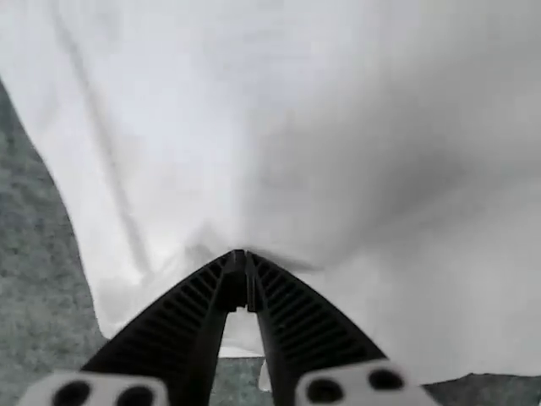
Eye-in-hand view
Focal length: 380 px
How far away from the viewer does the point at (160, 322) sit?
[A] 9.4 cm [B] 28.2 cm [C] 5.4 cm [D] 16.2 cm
A
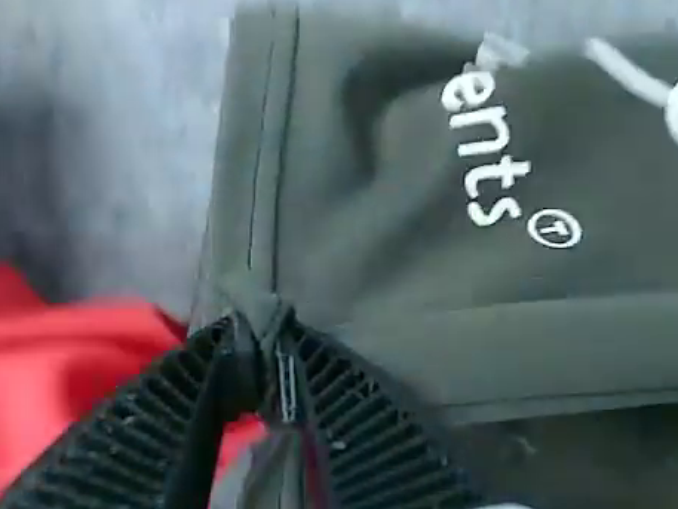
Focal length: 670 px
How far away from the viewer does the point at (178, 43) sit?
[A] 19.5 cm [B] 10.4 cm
A
